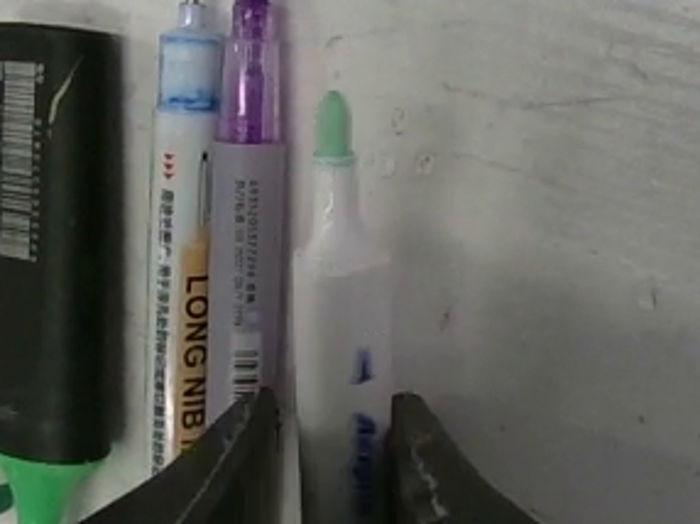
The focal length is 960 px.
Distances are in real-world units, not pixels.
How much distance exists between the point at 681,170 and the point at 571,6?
0.026 m

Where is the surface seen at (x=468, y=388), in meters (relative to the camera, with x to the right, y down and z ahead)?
(0.018, 0.019, 0.144)

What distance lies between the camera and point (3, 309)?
0.165m

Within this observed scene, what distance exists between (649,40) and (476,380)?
2.13 inches

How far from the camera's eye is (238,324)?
0.502ft

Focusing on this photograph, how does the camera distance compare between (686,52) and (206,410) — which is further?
(206,410)

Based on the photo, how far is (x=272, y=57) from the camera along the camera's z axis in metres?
0.148

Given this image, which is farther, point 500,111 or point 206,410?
point 206,410

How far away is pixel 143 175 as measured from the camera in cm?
16.6

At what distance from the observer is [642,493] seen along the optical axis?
135 millimetres

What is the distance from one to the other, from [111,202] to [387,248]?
52 mm

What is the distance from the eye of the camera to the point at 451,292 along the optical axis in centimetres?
14.3

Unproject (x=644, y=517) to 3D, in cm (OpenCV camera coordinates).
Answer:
(4.2, 3.7, 13.5)

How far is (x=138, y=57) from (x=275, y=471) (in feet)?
0.237

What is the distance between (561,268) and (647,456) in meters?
0.029

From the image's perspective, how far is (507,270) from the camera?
0.455 feet

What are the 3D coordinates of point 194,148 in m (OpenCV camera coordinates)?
(-0.024, -0.017, 0.148)

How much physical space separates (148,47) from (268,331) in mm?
51

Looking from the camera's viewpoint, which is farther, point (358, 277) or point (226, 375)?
point (226, 375)

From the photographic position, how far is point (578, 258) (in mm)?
134

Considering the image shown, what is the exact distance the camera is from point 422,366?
0.147 metres
